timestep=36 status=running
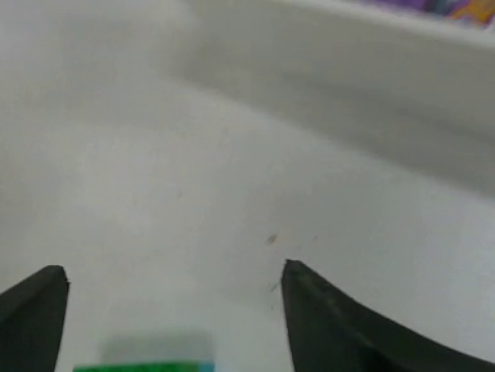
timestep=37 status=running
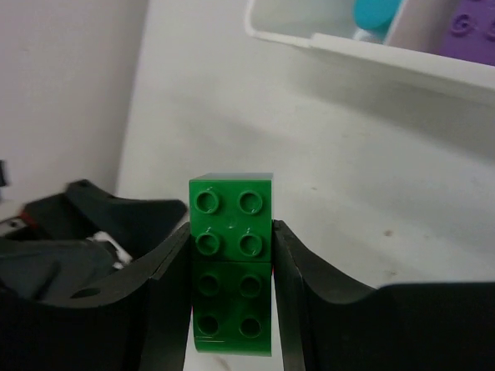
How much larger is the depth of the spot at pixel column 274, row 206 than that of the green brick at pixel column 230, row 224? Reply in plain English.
Something like 17.9 centimetres.
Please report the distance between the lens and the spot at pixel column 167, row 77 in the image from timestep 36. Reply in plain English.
35.5 centimetres or so.
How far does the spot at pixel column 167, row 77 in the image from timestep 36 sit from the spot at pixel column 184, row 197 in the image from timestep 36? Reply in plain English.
Straight line: 9.2 centimetres.
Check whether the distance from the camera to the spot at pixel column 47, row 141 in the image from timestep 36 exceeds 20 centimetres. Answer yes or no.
yes
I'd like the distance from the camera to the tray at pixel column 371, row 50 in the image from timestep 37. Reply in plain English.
Close to 13.3 centimetres.
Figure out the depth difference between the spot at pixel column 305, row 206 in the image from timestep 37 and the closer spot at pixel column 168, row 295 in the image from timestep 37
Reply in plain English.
About 18.7 centimetres.
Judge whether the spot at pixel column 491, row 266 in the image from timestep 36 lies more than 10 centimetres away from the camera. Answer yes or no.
yes
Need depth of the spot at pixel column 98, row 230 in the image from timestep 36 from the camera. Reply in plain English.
It's 33.6 centimetres away.
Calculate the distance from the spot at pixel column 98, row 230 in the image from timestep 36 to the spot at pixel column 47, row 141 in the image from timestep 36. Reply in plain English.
It's about 9.5 centimetres.
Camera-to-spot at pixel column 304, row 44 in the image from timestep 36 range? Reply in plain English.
It's about 26.0 centimetres away.
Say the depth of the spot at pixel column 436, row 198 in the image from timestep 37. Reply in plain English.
About 19.8 centimetres from the camera.
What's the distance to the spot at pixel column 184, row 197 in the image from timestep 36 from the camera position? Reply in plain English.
It's about 31.8 centimetres away.
